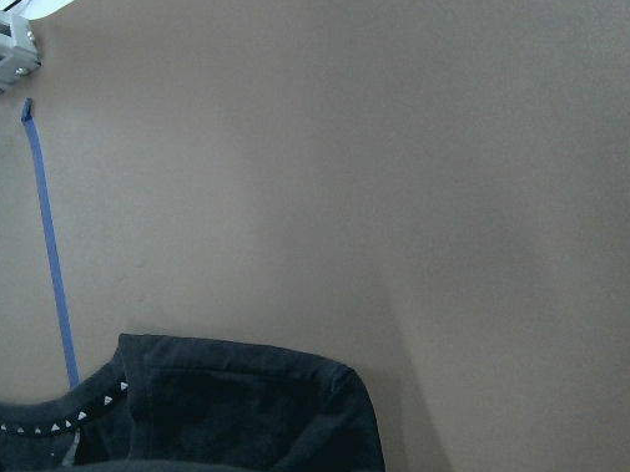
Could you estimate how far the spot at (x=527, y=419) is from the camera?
The spot at (x=527, y=419) is at a depth of 24.0 cm.
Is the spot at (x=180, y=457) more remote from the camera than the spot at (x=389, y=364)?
yes
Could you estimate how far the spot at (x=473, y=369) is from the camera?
The range from the camera to the spot at (x=473, y=369) is 25.2 cm.
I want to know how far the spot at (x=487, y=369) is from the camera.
The estimated depth of the spot at (x=487, y=369) from the camera is 24.9 cm.
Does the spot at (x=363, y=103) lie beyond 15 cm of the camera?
yes
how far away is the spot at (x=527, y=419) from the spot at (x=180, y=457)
In the real scene, the spot at (x=180, y=457) and the spot at (x=527, y=419) are separated by 19.3 cm, point to point.
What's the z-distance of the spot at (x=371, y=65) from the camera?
By my estimate, the spot at (x=371, y=65) is 28.8 cm from the camera.
